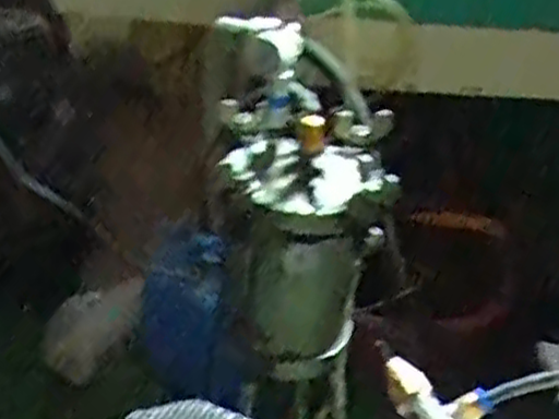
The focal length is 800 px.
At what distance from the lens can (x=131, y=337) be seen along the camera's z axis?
4.533 feet

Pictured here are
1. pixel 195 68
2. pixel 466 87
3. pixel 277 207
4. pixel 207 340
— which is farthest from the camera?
pixel 195 68

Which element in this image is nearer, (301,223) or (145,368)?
(301,223)

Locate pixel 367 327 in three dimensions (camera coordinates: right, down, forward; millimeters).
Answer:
(158, 213, 1447)

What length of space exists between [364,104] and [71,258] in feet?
1.903

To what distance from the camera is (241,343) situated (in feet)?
3.486

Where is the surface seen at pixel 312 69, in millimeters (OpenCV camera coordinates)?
(46, -193, 1105)

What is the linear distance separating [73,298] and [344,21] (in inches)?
27.01

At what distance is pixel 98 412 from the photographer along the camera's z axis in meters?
1.404

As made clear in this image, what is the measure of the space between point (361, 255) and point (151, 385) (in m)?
0.639

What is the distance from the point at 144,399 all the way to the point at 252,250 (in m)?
0.587

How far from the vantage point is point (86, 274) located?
4.517 feet

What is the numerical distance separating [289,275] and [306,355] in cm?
12.1

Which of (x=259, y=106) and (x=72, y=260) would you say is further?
(x=72, y=260)

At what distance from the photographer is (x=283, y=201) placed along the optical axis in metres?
0.864

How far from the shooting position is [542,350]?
126.3cm

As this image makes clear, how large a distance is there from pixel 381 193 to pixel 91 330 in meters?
0.726

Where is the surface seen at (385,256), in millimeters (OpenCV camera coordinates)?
(191, 85, 1446)

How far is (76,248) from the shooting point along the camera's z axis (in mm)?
1359

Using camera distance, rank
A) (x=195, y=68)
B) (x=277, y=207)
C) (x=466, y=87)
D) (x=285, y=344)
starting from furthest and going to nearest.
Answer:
(x=195, y=68), (x=466, y=87), (x=285, y=344), (x=277, y=207)

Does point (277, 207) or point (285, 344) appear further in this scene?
point (285, 344)

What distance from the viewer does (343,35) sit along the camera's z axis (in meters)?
1.069

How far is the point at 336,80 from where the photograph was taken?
111.4cm
